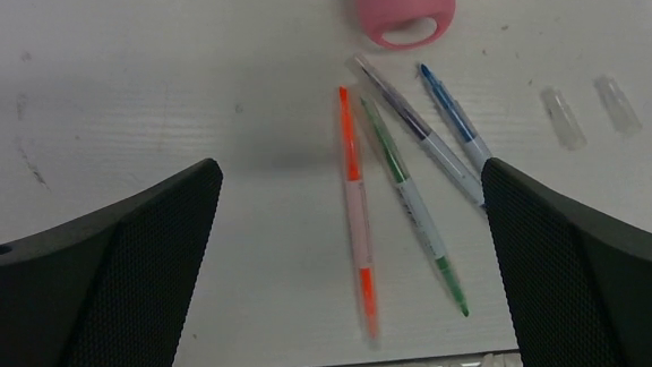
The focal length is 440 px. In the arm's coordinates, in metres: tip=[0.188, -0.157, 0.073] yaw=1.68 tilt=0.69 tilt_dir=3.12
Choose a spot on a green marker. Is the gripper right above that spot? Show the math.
Green marker: pixel (368, 116)
Where the gripper would land: (333, 147)
Error right in the picture ≈ 0.017 m
Error up in the picture ≈ 0.015 m
Picture right, in the arm's axes = (cos(yaw), sin(yaw)) = (cos(1.68), sin(1.68)) = (-0.109, 0.994)
Picture up, in the arm's axes = (-sin(yaw), cos(yaw)) = (-0.994, -0.109)
Move = error right × picture right + error up × picture up = 0.017 × (-0.109, 0.994) + 0.015 × (-0.994, -0.109) = (-0.017, 0.015) m
Goal = tip + move = (0.188, -0.157) + (-0.017, 0.015) = (0.171, -0.142) m
Distance to move = √((-0.017)² + 0.015²) = 0.023 m
Lined up (within 0.02 m)? 0.023 ≥ 0.02, so no
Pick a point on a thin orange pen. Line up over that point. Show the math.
Thin orange pen: pixel (351, 147)
Where the gripper would land: (333, 147)
Error right in the picture ≈ 0.008 m
Error up in the picture ≈ 0.000 m
Picture right, in the arm's axes = (cos(yaw), sin(yaw)) = (cos(1.68), sin(1.68)) = (-0.109, 0.994)
Picture up, in the arm's axes = (-sin(yaw), cos(yaw)) = (-0.994, -0.109)
Move = error right × picture right + error up × picture up = 0.008 × (-0.109, 0.994) + 0.000 × (-0.994, -0.109) = (-0.001, 0.008) m
Goal = tip + move = (0.188, -0.157) + (-0.001, 0.008) = (0.187, -0.149) m
Distance to move = √((-0.001)² + 0.008²) = 0.008 m
Lined up before the move (within 0.02 m)? 0.008 < 0.02, so yes
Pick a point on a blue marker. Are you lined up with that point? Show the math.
Blue marker: pixel (473, 145)
Where the gripper would land: (333, 147)
Error right in the picture ≈ 0.071 m
Error up in the picture ≈ 0.000 m
Picture right, in the arm's axes = (cos(yaw), sin(yaw)) = (cos(1.68), sin(1.68)) = (-0.109, 0.994)
Picture up, in the arm's axes = (-sin(yaw), cos(yaw)) = (-0.994, -0.109)
Move = error right × picture right + error up × picture up = 0.071 × (-0.109, 0.994) + 0.000 × (-0.994, -0.109) = (-0.008, 0.071) m
Goal = tip + move = (0.188, -0.157) + (-0.008, 0.071) = (0.180, -0.086) m
Distance to move = √((-0.008)² + 0.071²) = 0.071 m
Lined up (within 0.02 m)? 0.071 ≥ 0.02, so no
